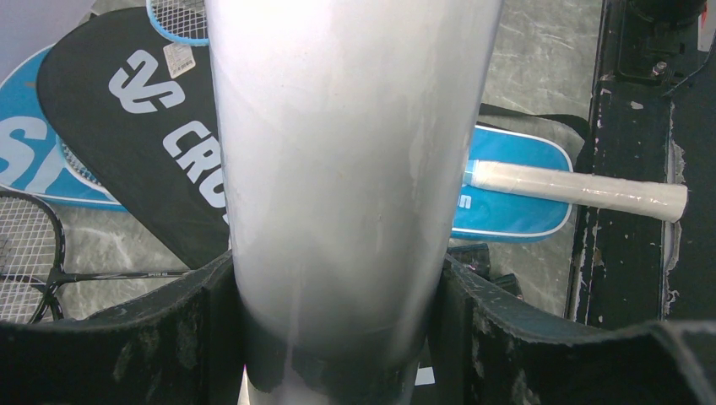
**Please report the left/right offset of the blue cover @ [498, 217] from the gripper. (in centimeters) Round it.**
right by 13

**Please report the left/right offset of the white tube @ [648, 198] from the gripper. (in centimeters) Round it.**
right by 23

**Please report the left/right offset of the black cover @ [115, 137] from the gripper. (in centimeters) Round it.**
left by 27

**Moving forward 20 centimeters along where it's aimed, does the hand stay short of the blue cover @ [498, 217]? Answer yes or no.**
No

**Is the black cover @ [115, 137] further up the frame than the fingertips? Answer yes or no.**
Yes

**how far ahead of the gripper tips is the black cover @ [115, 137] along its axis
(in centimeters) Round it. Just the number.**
23

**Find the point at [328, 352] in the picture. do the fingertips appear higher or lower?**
Higher

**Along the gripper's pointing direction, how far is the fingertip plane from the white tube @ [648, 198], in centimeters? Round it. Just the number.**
10

